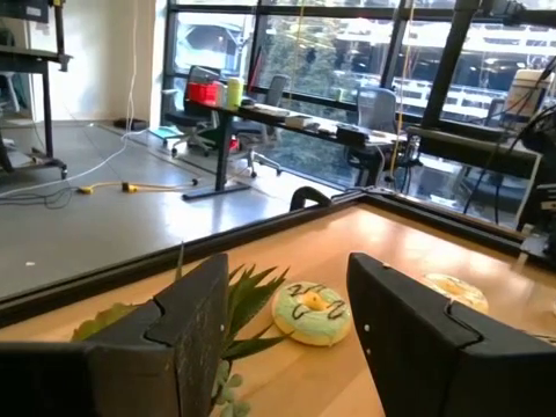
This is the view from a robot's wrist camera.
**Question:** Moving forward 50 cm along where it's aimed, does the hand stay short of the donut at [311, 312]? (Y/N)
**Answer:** N

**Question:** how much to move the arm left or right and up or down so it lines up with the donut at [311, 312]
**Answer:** right by 4.8 cm, then down by 16.4 cm

